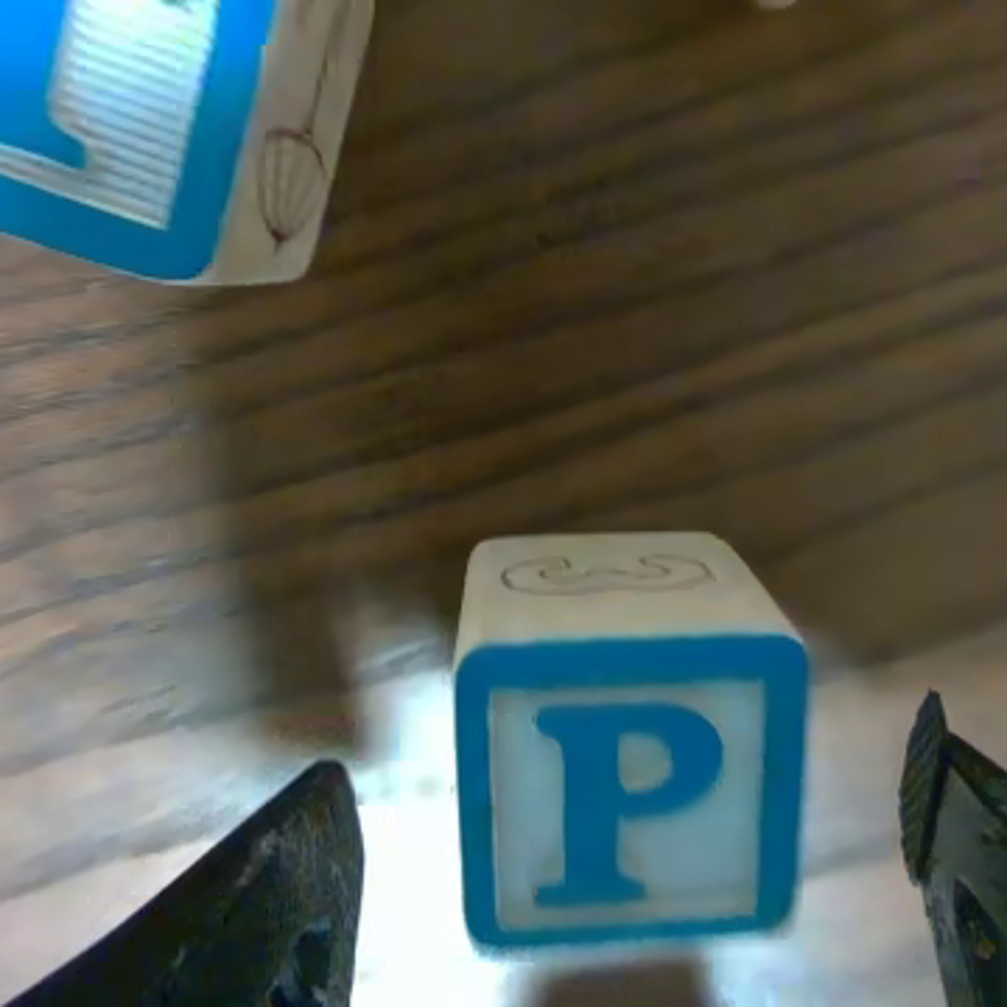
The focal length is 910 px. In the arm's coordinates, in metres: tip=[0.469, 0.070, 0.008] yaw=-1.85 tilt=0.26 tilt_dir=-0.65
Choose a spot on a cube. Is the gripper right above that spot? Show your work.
Cube: at (633, 667)
Going straight down, the gripper lands at: (613, 832)
Error right in the image ≈ 0.000 m
Error up in the image ≈ 0.025 m
Image right, in the arm's axes = (cos(yaw), sin(yaw)) = (cos(-1.85), sin(-1.85)) = (-0.276, -0.961)
Image up, in the arm's axes = (-sin(yaw), cos(yaw)) = (0.961, -0.276)
Move = error right * image right + error up * image up = 0.000 * (-0.276, -0.961) + 0.025 * (0.961, -0.276) = (0.024, -0.007) m
Goal = tip + move = (0.469, 0.070) + (0.024, -0.007) = (0.493, 0.063) m
Length of the move = sqrt(0.024^2 + (-0.007)^2) = 0.025 m
Lined up (within 0.02 m)? 0.025 >= 0.02, so no
